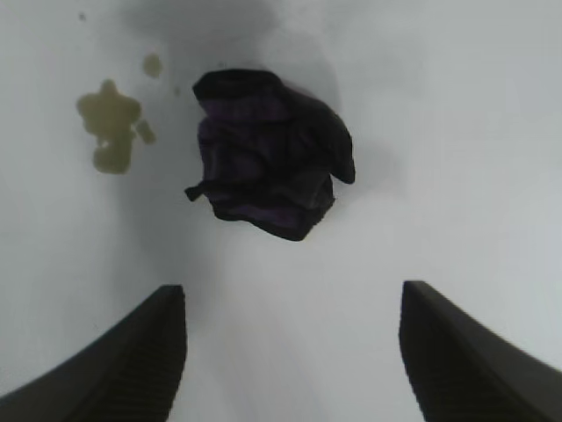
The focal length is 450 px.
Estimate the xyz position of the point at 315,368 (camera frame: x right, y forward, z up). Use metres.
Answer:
(0.020, 0.280, -0.104)

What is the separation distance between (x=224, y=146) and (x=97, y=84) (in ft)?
0.397

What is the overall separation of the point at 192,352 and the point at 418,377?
0.741 ft

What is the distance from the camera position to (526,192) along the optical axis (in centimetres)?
23.5

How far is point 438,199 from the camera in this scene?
24.7 centimetres

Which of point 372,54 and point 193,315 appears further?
point 193,315

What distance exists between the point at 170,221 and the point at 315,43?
0.144 meters

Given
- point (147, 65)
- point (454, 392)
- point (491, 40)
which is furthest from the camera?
point (147, 65)

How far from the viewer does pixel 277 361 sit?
0.287 metres

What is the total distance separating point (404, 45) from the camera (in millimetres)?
244

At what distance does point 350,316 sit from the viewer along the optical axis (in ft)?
0.884

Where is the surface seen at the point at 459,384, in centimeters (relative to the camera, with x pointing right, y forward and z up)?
(3.3, 8.6, -3.5)

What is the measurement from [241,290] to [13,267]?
184 millimetres

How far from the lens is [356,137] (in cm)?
25.6

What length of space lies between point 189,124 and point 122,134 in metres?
0.050

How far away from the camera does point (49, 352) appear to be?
13.44 inches

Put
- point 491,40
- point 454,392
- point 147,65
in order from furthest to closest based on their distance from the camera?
point 147,65, point 491,40, point 454,392

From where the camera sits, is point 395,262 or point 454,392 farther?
point 395,262

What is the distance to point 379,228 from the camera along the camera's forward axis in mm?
258

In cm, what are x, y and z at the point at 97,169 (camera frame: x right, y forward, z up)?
(-12.7, 30.9, 2.2)

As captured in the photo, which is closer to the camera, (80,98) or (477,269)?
(477,269)

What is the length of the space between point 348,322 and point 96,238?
0.596 feet

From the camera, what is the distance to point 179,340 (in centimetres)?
11.5
